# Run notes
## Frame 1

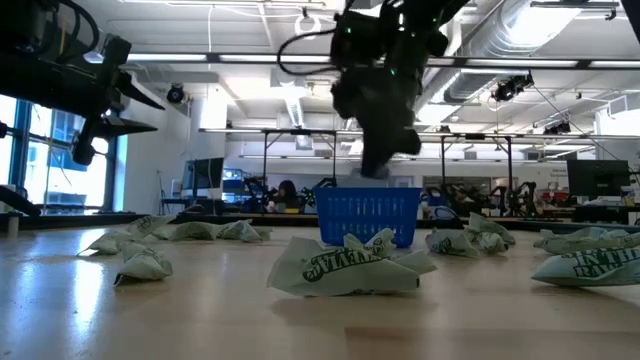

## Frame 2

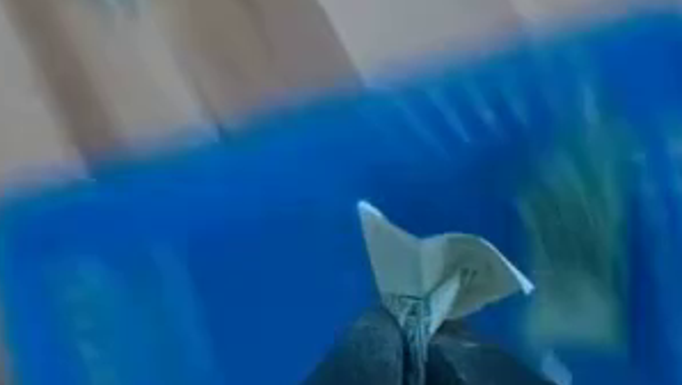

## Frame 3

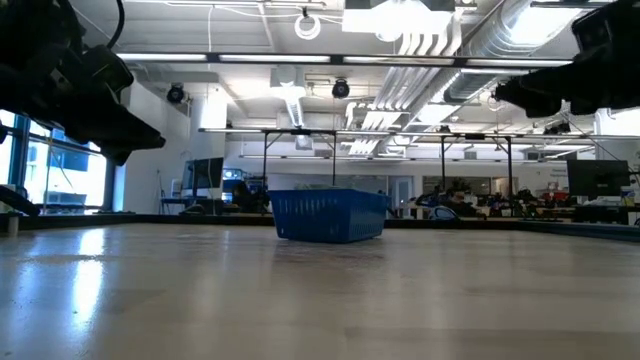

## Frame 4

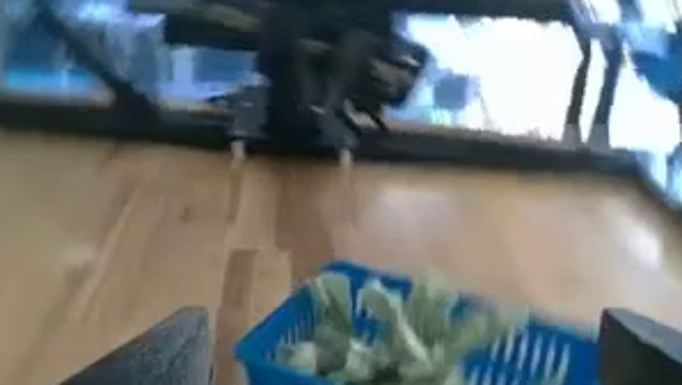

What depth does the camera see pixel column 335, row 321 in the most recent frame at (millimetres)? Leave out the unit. 366
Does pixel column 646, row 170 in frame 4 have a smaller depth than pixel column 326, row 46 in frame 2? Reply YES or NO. NO
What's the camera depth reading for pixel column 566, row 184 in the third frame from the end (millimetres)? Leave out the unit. 174
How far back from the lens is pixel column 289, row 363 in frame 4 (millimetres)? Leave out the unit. 350
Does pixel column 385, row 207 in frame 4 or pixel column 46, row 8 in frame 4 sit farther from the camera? pixel column 46, row 8 in frame 4
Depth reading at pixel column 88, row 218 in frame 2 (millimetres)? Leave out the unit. 184
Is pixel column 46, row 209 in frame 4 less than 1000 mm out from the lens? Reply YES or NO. YES
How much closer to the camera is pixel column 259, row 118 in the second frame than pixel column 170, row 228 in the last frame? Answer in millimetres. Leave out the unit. 348
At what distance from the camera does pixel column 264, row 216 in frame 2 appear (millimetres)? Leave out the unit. 194
